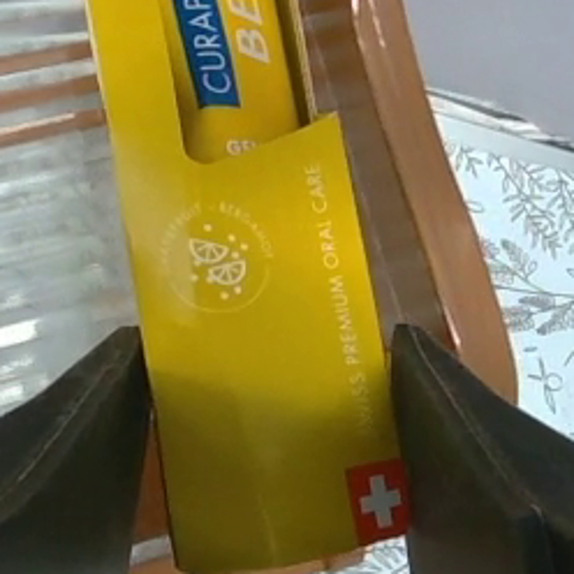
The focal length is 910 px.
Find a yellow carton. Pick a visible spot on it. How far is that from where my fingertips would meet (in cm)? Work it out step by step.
Where the fingertips would meet: pixel (270, 347), depth ≈ 14.9 cm
Yellow carton: pixel (265, 357), depth ≈ 12.6 cm
Forward = object depth − fingertip depth = 12.6 − 14.9 = -2.3 cm
Right of the fingertips ≈ 0.0 cm
Down from the fingertips ≈ -0.2 cm
Total distance = √(forward² + right² + down²) = √((-2.3)² + 0.0² + (-0.2)²) = 2.3 cm
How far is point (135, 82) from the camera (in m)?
0.131
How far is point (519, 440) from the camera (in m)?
0.095
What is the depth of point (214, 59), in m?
0.137
